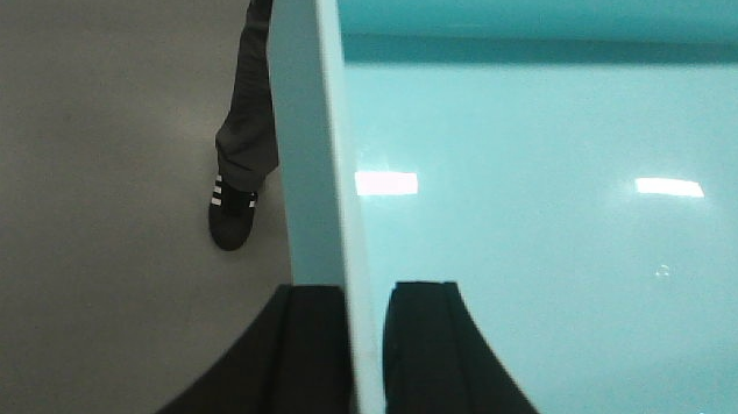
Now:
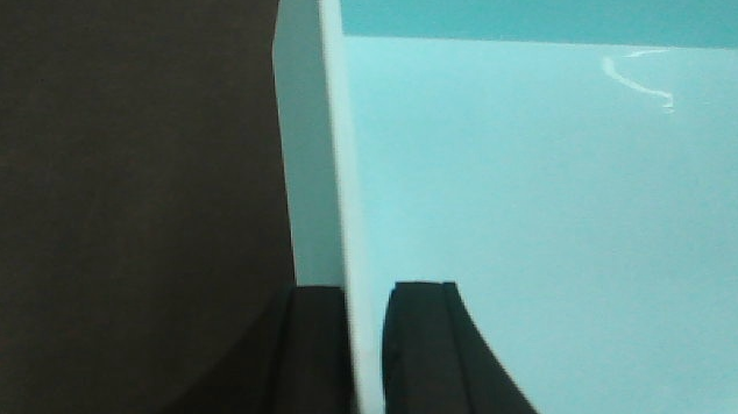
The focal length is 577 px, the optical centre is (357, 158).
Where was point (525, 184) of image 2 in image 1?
[502, 142]
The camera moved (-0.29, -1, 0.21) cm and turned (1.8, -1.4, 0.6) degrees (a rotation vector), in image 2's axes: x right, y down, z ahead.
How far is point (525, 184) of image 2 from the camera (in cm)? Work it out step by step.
Match in image 1: (502, 142)
Lens distortion: small
With the camera's turn undone = (502, 142) rotated by (-1.8, 1.4, -0.6) degrees = (517, 158)
Parallax in y = 158 - 184 = -26 px
Pixels from centre = 158 - 158 = 0 px
Depth = (focal length · move down - pixels from centre · move ahead) / parallax = (577 · (-1) - 0 · 0.21) / (-26) = (-577 - 0) / (-26) = -577 / (-26) = 22.2 cm
